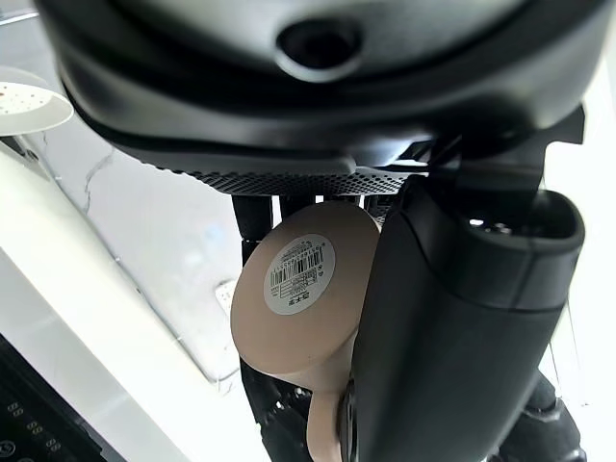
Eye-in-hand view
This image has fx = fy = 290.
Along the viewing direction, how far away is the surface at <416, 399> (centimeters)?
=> 6.6 cm.
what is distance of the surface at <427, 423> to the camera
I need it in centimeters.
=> 6.6 cm.
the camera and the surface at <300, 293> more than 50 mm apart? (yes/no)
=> Yes.
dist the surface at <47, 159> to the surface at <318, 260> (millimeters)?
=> 745 mm.
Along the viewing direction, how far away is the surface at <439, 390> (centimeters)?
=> 6.4 cm.
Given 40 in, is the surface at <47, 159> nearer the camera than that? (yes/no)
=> Yes.
